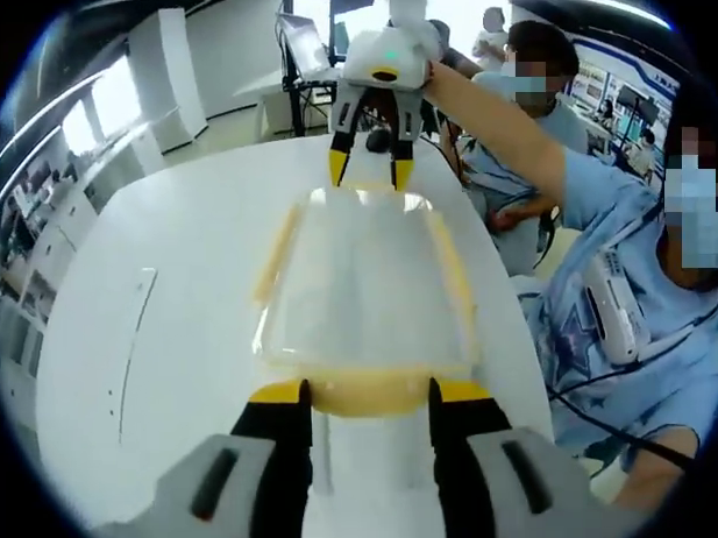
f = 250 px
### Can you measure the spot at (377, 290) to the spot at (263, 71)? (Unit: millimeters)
They're about 4541 mm apart.

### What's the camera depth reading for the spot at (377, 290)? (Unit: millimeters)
Its depth is about 241 mm.

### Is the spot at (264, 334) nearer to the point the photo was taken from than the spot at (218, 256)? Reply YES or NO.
YES.

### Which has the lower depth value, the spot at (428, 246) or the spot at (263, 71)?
The spot at (428, 246) is the nearer one.

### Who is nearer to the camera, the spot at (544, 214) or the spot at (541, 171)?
Should be the spot at (541, 171).

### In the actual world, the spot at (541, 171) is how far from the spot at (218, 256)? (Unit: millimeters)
I'd say 520 mm.

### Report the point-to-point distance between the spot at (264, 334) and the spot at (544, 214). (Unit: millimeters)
1105 mm

